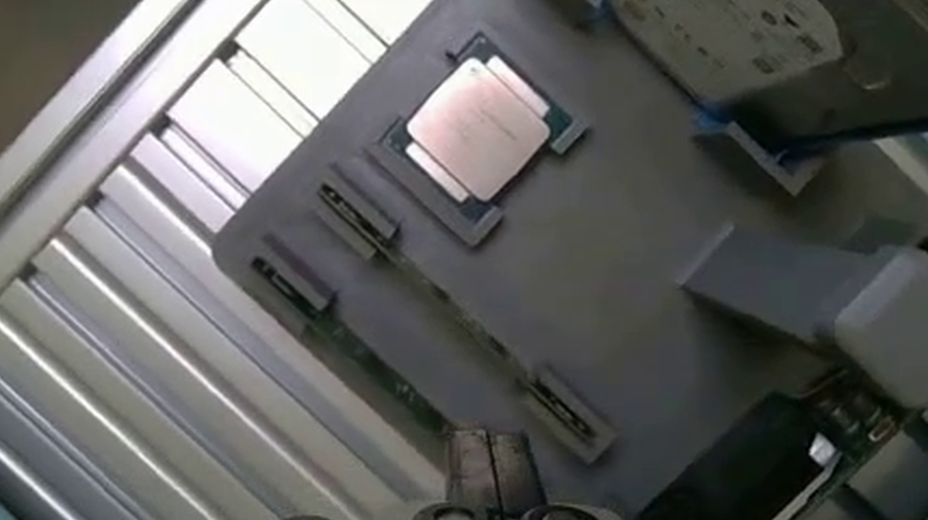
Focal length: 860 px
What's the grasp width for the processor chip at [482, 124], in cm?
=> 4.9
